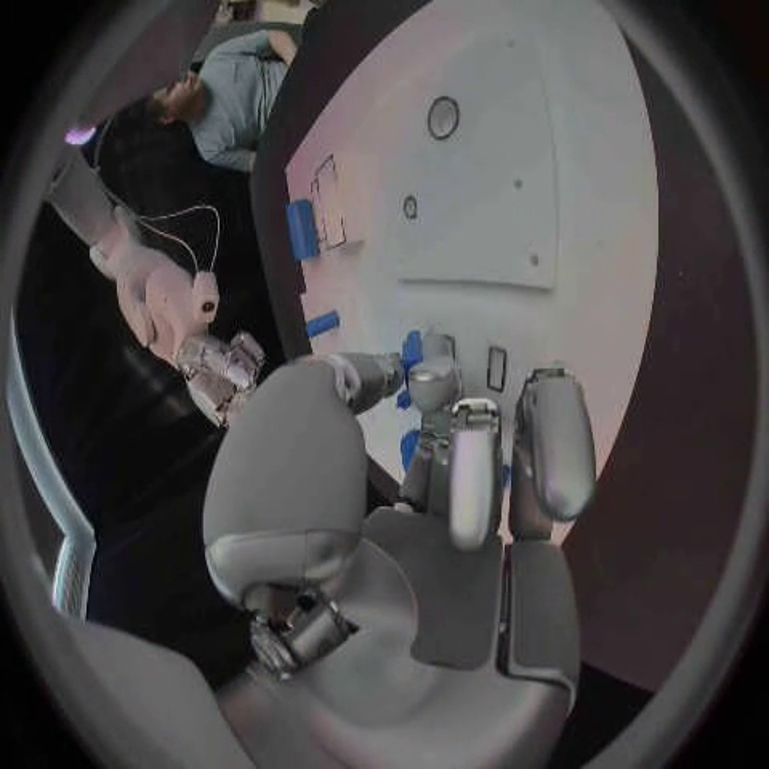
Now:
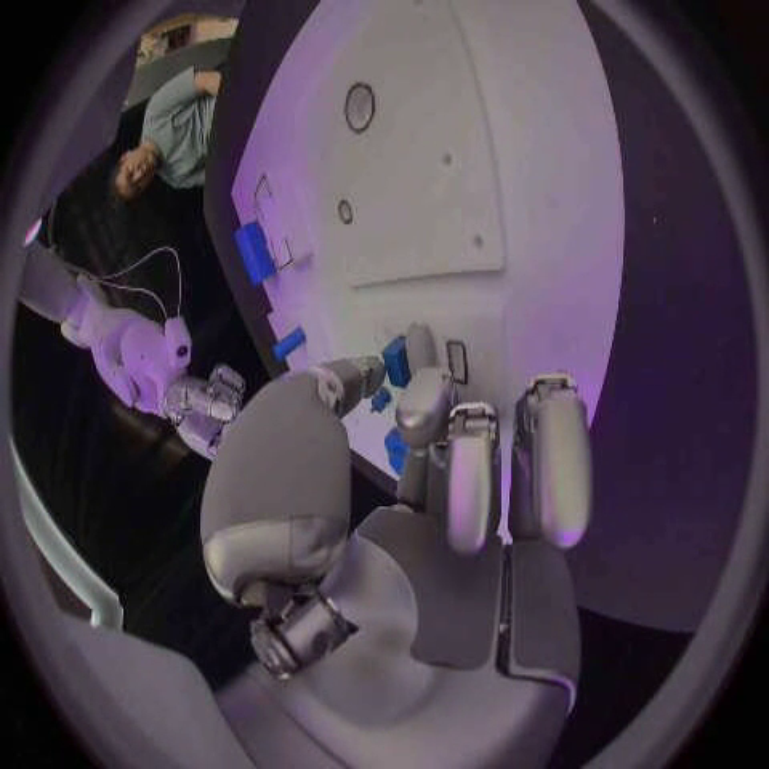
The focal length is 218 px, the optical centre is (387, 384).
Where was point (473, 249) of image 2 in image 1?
[529, 266]
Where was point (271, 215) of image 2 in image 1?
[328, 196]
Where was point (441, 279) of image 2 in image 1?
[492, 289]
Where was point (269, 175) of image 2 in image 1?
[336, 157]
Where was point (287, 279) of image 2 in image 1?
[330, 262]
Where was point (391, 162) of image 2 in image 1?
[465, 173]
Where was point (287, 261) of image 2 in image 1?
[338, 243]
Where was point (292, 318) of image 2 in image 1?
[328, 300]
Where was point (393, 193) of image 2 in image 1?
[462, 200]
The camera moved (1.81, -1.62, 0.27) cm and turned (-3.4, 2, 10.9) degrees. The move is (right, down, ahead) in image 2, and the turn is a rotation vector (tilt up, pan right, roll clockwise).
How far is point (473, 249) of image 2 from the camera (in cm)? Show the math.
Same point in image 1: (529, 266)
Lens distortion: too large to triangulate
Depth by eye ≈ 8.3 cm
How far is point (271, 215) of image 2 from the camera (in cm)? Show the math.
Same point in image 1: (328, 196)
Lens distortion: too large to triangulate
Depth by eye ≈ 15.3 cm
